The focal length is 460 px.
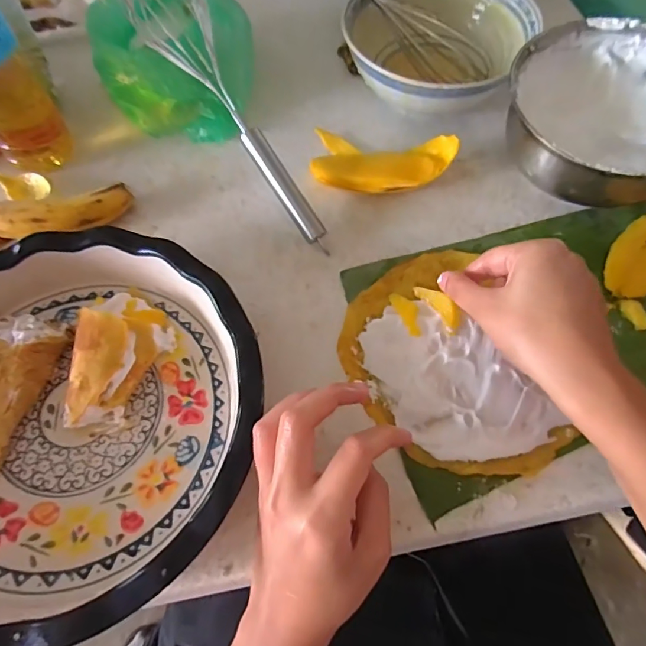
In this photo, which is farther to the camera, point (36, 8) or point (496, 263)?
point (36, 8)

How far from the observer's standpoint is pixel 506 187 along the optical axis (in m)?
0.415

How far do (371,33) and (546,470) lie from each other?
40.6 centimetres

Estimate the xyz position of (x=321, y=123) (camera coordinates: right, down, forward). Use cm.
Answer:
(-0.2, -19.9, 45.5)

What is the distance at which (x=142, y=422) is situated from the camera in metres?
0.316

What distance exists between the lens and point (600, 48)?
394 mm

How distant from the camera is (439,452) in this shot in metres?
0.312

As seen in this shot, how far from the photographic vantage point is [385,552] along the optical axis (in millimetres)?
250

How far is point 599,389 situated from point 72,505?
1.026ft

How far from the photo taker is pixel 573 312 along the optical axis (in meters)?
0.254

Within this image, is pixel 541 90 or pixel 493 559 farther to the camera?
pixel 493 559

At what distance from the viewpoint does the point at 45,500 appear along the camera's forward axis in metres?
0.290

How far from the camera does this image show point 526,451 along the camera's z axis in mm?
309

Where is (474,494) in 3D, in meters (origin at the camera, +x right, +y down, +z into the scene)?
(0.096, 0.108, 0.301)

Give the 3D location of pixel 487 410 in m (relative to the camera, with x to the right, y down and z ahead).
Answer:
(0.112, 0.059, 0.322)

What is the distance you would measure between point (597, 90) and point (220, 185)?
1.117ft

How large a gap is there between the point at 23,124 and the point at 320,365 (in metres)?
0.324

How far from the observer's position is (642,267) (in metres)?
0.359

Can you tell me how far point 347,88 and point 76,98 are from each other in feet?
0.905

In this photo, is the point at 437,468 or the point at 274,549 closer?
the point at 274,549

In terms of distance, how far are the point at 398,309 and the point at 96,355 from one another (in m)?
0.220

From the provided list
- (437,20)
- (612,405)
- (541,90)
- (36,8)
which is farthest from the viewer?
(36,8)

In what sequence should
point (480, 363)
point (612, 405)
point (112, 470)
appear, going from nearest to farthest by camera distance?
point (612, 405) → point (112, 470) → point (480, 363)
